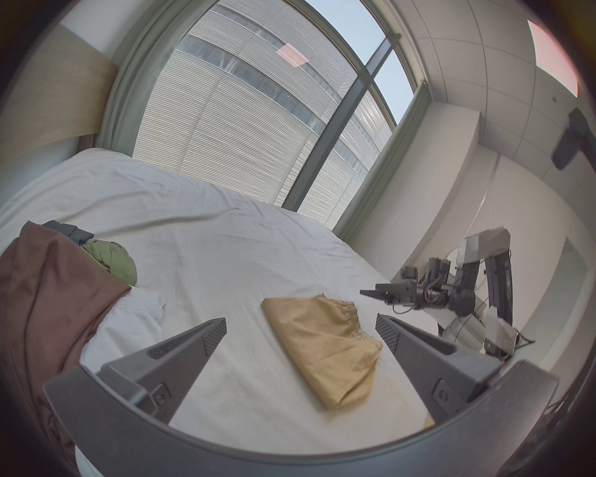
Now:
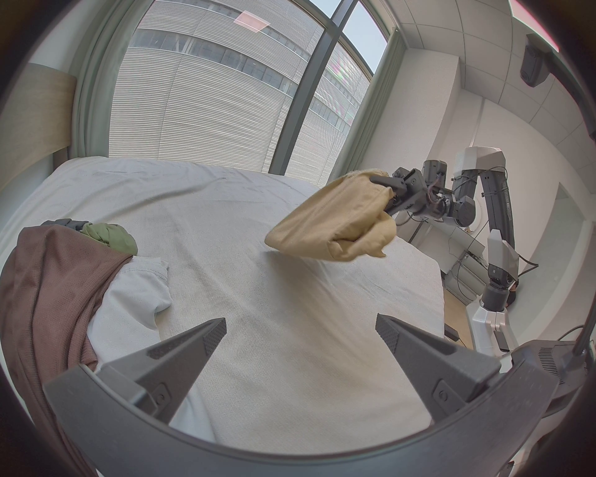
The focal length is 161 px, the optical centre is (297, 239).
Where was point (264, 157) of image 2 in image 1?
[281, 186]
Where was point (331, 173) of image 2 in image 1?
[343, 213]
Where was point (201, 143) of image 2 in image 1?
[223, 163]
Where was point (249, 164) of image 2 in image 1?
[266, 190]
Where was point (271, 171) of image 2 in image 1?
[286, 203]
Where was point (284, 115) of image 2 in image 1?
[308, 151]
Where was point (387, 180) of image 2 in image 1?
moved
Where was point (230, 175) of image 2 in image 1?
[244, 203]
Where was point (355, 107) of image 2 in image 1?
[374, 152]
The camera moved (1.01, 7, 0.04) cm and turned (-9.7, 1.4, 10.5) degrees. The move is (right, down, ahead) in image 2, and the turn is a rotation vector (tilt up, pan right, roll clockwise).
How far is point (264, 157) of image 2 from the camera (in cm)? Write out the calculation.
Match in image 1: (281, 186)
Lens distortion: small
With the camera's turn undone = (281, 186) rotated by (9.7, -1.4, -10.5) degrees = (263, 158)
Disparity in x = 263 - 264 = -1 px, too small to triangulate
Estimated depth ≈ 136.0 cm
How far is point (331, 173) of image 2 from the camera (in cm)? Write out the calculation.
Match in image 1: (343, 213)
Lens distortion: small
With the camera's turn undone = (343, 213) rotated by (9.7, -1.4, -10.5) degrees = (333, 176)
Disparity in y = 176 - 173 = 3 px, too small to triangulate
Estimated depth ≈ 183.7 cm
